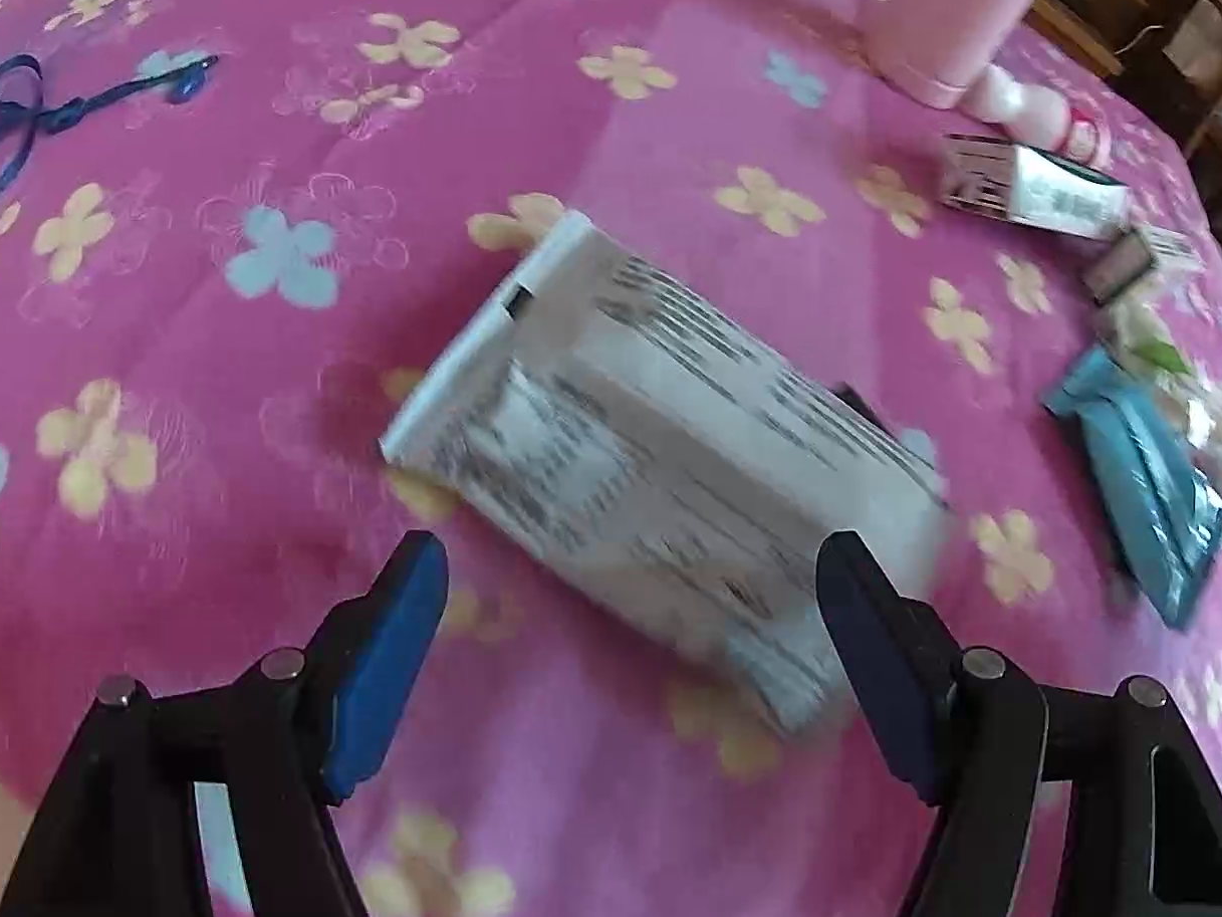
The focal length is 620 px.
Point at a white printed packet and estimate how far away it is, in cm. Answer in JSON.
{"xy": [659, 459], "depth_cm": 13.0}
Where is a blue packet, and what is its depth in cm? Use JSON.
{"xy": [1128, 427], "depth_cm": 19.2}
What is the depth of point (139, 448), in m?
0.122
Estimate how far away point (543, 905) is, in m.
0.101
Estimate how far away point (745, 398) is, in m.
0.138
